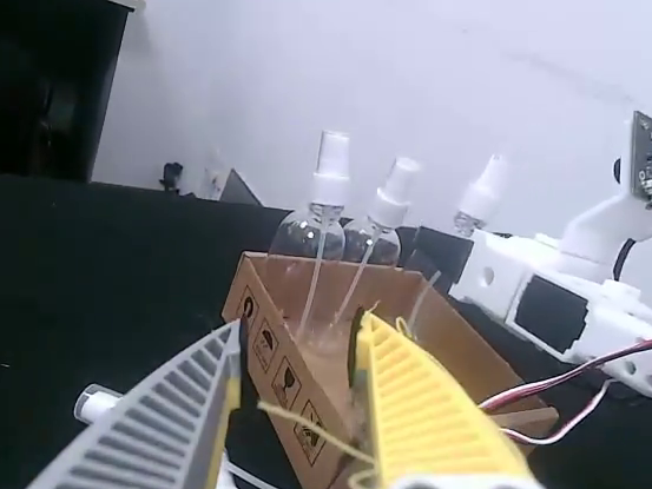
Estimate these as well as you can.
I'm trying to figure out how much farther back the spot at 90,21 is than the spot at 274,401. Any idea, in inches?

40.1 inches.

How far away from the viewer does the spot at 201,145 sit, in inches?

59.1 inches.

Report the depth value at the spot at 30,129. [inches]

45.5 inches.

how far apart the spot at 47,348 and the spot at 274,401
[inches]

4.9 inches.

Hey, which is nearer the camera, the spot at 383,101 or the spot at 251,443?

The spot at 251,443.

